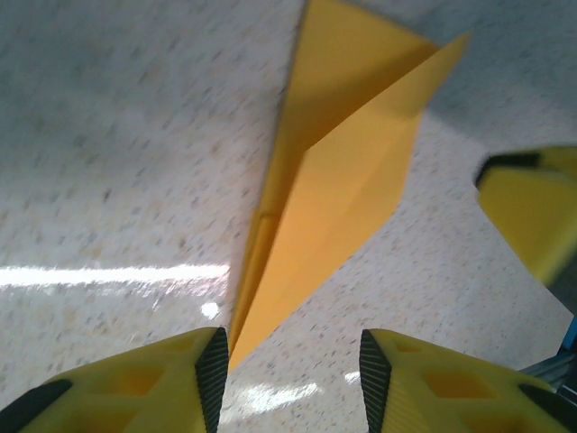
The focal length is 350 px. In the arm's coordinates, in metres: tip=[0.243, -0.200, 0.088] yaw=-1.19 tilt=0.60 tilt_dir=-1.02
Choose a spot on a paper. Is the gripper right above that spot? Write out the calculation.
Paper: at (365, 76)
Where the gripper would land: (190, 234)
Error right in the picture ≈ 0.099 m
Error up in the picture ≈ 0.066 m
Picture right, in the arm's axes = (cos(yaw), sin(yaw)) = (cos(-1.19), sin(-1.19)) = (0.372, -0.928)
Picture up, in the arm's axes = (-sin(yaw), cos(yaw)) = (0.928, 0.372)
Move = error right × picture right + error up × picture up = 0.099 × (0.372, -0.928) + 0.066 × (0.928, 0.372) = (0.098, -0.067) m
Target = tip + move = (0.243, -0.200) + (0.098, -0.067) = (0.341, -0.267) m
Distance to move = √(0.098² + (-0.067)²) = 0.119 m
Lined up (within 0.02 m)? 0.119 ≥ 0.02, so no
